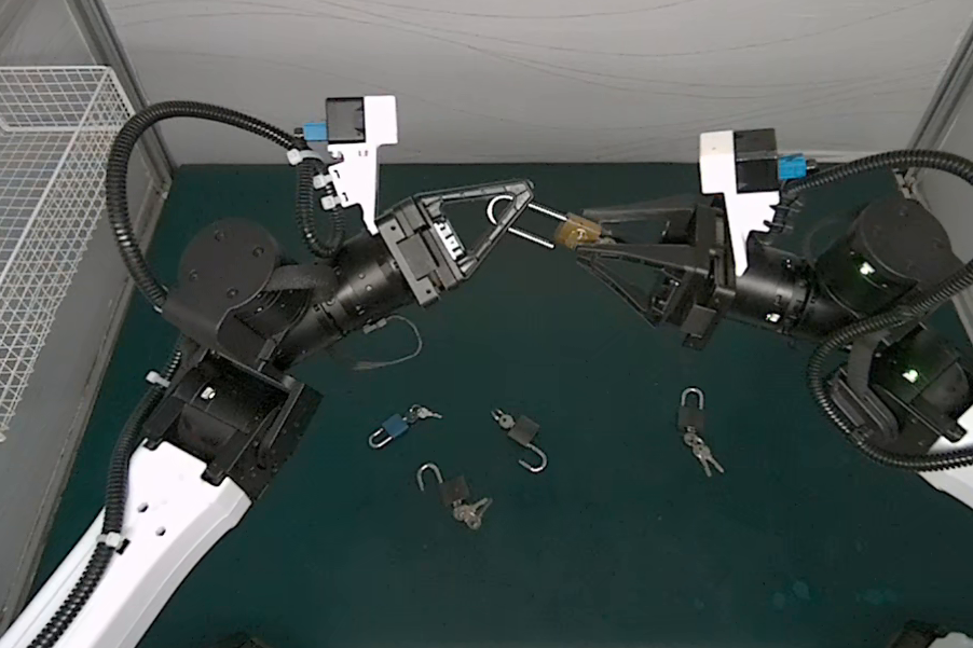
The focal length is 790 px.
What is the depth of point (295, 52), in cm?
109.7
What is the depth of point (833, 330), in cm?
53.0
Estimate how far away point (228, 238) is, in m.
0.450
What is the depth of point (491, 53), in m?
1.105
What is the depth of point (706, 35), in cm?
111.1
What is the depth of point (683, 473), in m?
0.928
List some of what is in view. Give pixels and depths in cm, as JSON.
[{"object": "black padlock open shackle", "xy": [524, 429], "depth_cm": 95.1}, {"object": "black padlock with keys", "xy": [456, 491], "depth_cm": 90.3}]
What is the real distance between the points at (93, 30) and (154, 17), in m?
0.079
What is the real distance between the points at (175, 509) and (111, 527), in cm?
3.4
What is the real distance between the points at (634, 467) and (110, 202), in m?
0.682
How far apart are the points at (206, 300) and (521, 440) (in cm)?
57.5
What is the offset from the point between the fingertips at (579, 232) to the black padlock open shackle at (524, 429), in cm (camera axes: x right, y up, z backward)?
-3.2, -23.4, -39.6
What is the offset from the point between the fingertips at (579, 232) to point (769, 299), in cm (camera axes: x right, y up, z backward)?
12.5, -4.5, 2.6
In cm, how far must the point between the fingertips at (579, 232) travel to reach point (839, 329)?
18.6
